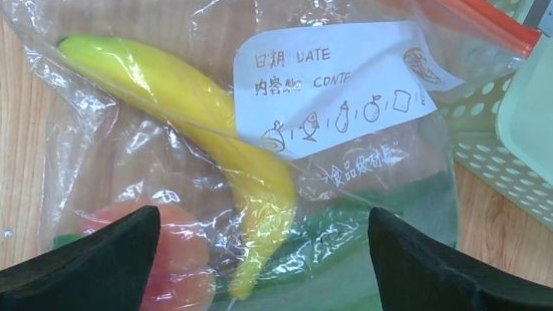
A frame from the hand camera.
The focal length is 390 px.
Suppose someone pokes the yellow banana so it slides left in the picture; does it go toward the centre or away from the centre of the frame?
away from the centre
If this photo were flipped left-to-right, on which side would the yellow banana appear, right or left?
right
